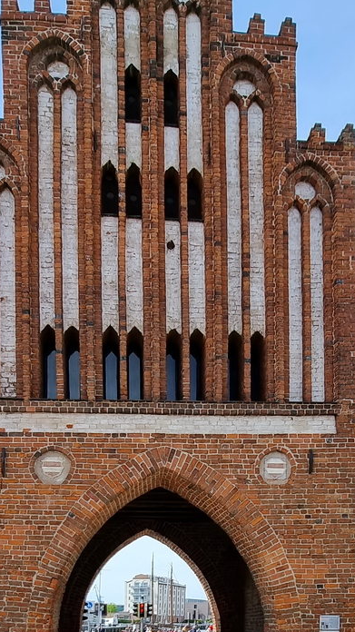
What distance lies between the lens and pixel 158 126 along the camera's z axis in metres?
12.7

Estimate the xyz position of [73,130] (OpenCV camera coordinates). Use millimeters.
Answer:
(-1769, -3165, 12546)

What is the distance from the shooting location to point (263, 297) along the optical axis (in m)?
12.6

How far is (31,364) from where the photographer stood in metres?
11.7

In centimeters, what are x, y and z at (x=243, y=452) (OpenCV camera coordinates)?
(108, 222, 1178)

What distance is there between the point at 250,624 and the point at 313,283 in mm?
7119

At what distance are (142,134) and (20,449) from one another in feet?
18.7

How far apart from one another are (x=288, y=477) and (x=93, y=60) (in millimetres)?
7795

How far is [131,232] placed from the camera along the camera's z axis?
490 inches

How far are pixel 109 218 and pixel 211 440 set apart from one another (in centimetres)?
412

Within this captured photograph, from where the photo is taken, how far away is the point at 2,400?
11468 mm

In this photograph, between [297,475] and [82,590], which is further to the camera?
[82,590]

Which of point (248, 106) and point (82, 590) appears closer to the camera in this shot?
point (248, 106)

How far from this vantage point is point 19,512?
11.2 meters

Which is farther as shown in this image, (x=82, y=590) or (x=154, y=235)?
(x=82, y=590)

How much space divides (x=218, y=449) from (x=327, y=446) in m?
1.86

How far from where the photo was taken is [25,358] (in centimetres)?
1167

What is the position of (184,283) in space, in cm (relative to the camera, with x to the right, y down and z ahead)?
(12, -54, 1236)

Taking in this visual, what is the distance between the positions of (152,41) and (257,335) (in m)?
5.39

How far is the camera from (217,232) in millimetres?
12463

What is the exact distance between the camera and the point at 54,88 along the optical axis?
12499mm
